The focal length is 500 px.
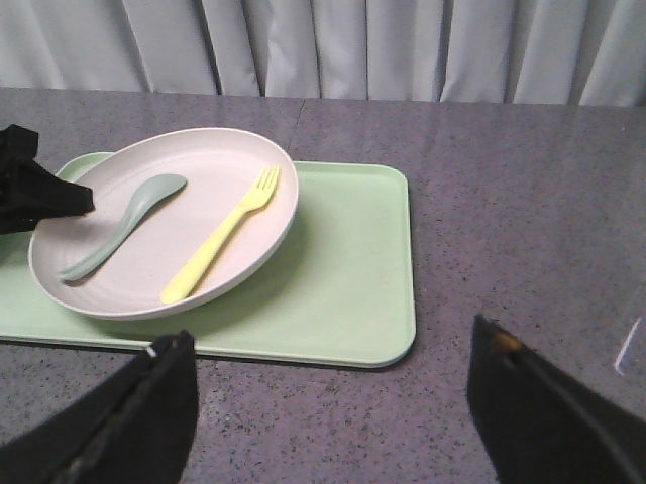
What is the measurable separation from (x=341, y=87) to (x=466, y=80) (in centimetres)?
17.3

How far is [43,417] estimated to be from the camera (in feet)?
1.07

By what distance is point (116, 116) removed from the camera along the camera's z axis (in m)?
0.69

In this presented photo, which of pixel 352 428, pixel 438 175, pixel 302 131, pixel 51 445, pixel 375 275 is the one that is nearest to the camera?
pixel 51 445

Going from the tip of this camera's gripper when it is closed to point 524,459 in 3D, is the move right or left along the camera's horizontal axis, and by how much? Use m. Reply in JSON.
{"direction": "right", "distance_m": 0.033}

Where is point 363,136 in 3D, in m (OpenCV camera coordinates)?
(0.056, -0.119, 0.630)

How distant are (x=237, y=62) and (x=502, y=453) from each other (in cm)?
69.7

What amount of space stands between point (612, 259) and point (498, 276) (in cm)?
10.7

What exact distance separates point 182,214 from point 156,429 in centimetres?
41.3

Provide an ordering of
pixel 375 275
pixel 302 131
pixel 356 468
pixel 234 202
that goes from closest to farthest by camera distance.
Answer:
pixel 356 468 → pixel 375 275 → pixel 234 202 → pixel 302 131

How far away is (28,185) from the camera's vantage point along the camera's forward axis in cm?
39.7

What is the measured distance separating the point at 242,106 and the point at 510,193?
0.38 m

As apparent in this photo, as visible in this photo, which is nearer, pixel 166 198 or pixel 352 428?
pixel 352 428

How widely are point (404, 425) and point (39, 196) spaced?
12.91 inches

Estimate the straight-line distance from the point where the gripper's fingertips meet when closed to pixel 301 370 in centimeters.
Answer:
24.5

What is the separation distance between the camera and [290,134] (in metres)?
0.64

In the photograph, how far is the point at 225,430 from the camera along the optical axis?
1.043 feet

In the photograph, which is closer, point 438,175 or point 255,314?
point 255,314

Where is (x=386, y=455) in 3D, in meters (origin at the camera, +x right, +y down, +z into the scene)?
(0.040, 0.137, 0.304)

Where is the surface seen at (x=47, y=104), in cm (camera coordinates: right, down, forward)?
(-38.8, -18.0, 71.7)

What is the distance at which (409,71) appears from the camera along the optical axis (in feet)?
2.30

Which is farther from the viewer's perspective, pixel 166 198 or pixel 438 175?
pixel 438 175

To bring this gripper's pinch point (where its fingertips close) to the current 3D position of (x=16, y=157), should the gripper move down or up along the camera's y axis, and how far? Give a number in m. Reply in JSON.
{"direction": "up", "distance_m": 0.089}

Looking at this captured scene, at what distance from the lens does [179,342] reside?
10.6 cm

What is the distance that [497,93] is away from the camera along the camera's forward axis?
0.69 m

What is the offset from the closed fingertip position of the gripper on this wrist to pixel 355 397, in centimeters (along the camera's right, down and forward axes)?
(2.1, 8.0, 21.8)

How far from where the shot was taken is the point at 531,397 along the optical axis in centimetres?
8.5
